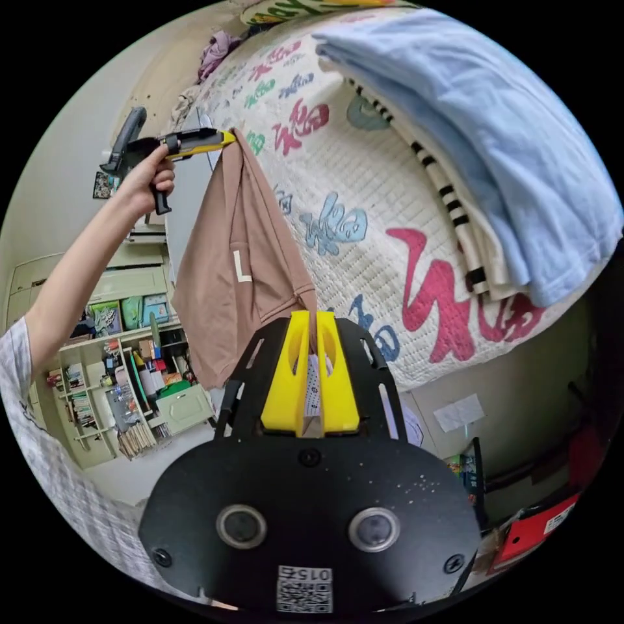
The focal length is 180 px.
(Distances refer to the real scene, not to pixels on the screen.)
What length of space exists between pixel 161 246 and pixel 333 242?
2.97 metres

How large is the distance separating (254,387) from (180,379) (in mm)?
2568

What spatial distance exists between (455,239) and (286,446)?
214mm

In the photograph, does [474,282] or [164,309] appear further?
[164,309]

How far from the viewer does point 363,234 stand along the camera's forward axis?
18.9 centimetres

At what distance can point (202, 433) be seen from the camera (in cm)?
183.2

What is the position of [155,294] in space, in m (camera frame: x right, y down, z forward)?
(-2.022, -0.303, 1.808)

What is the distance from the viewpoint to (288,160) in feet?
0.72

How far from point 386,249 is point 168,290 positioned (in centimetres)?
267.9

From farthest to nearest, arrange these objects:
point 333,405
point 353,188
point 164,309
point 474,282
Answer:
1. point 164,309
2. point 353,188
3. point 474,282
4. point 333,405

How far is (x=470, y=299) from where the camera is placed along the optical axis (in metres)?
0.14

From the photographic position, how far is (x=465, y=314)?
5.82 inches

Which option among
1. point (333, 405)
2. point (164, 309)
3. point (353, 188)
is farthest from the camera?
point (164, 309)

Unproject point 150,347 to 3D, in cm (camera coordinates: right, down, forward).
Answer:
(-189.4, 34.2, 160.0)

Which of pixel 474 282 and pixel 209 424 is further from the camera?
pixel 209 424

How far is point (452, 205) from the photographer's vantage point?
0.13 meters

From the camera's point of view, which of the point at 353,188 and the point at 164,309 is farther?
the point at 164,309

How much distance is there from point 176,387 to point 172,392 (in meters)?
0.10

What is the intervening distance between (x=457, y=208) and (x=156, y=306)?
272.0cm

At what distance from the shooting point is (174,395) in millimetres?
1558

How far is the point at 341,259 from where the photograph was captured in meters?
0.21

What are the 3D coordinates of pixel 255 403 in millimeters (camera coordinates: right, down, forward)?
(-23, 33, 64)

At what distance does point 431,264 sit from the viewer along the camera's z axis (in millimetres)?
160
